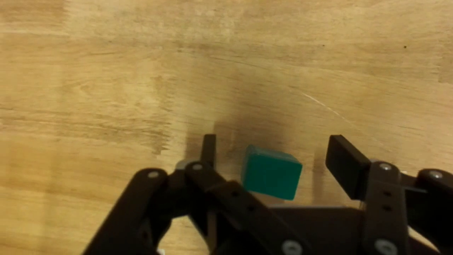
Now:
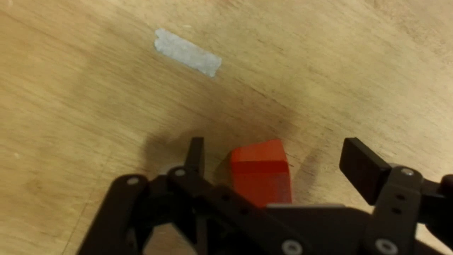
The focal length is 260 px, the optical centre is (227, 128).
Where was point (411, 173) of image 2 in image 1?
on the gripper
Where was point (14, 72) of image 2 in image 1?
out of view
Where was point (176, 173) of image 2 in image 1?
on the gripper
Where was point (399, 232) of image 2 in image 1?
on the gripper
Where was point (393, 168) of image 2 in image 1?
on the gripper
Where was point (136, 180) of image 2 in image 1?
on the gripper
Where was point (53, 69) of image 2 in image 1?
out of view
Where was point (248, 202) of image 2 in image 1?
on the gripper
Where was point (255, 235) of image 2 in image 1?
on the gripper
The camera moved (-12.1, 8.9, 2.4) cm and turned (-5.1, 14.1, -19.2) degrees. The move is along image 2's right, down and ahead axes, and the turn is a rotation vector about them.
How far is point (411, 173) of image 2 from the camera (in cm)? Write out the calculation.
Match in image 1: it moves with the camera, so can't triangulate
Estimated depth ≈ 11.5 cm
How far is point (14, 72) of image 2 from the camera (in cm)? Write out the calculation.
Match in image 1: out of view, so can't triangulate
Estimated depth ≈ 14.5 cm
